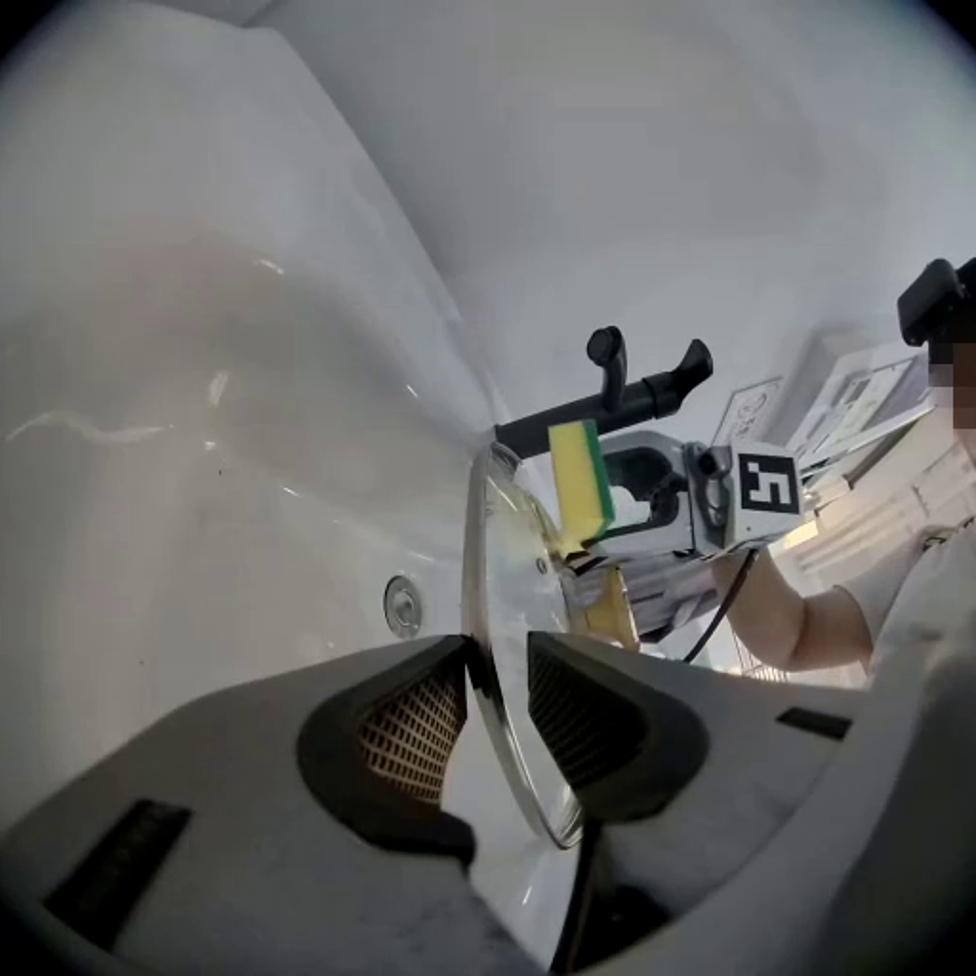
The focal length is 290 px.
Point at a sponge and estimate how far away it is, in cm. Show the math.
Location: (584, 500)
Opposite edges: (557, 488), (607, 484)
Size in pixels = sqrt((607 - 557)^2 + (488 - 484)^2) = 50 px
True size: about 3.4 cm
Depth = focal length * true size / size in pixels = 290 * 3.4 / 50 = 19.7 cm
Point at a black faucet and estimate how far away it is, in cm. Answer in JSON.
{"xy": [618, 405], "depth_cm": 24.4}
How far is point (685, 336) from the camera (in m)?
0.30
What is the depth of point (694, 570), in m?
0.85
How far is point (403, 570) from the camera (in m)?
0.27
